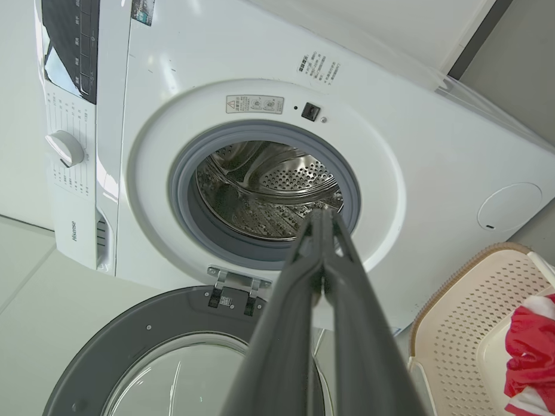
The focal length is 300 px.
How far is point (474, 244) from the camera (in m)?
0.578
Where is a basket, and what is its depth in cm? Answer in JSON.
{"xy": [459, 356], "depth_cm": 56.7}
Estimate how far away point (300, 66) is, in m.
0.375
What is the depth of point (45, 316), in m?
1.025
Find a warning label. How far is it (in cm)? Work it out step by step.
Position in the image: (241, 102)
Edges: (226, 103), (283, 104)
Apparent size = √((283 - 226)² + (104 - 103)²) = 57 px
Actual size ≈ 8.2 cm
Depth = focal length × actual size / apparent size = 300 × 8.2 / 57 = 43.2 cm
